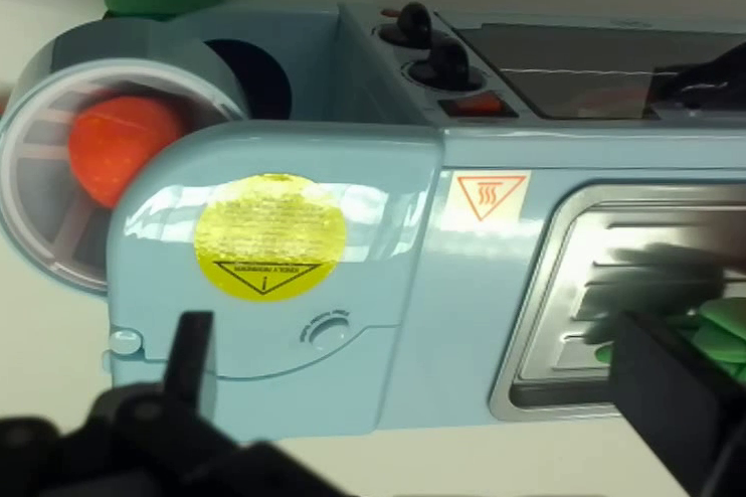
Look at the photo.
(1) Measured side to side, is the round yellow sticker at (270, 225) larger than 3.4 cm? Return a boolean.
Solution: True
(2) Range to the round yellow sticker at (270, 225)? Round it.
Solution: The camera is 0.31 m from the round yellow sticker at (270, 225).
